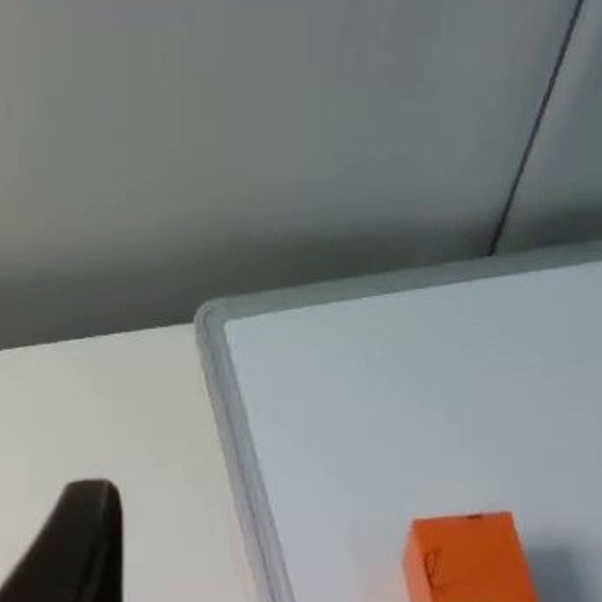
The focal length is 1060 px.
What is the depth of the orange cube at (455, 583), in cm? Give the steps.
Real span: about 6.1 cm
Opposite edges: (407, 587), (529, 577)
Span in the image = sqrt((529 - 407)^2 + (587 - 577)^2) = 122 px
Distance from the camera = focal length * real span / span in the image = 1060 * 6.1 / 122 = 53.0 cm
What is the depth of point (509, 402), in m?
0.620
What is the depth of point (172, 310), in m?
0.731
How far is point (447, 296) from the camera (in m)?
0.670
